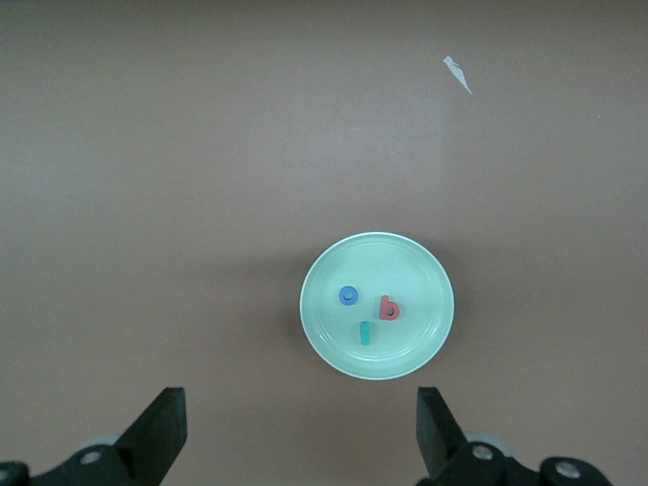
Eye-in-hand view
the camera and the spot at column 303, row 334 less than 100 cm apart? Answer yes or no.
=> Yes.
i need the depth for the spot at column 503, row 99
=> Somewhere near 48.1 cm.
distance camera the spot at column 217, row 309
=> 54.3 cm from the camera.
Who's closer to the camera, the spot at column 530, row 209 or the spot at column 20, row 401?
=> The spot at column 530, row 209 is the nearer one.
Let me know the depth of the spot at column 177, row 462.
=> 58.1 cm.
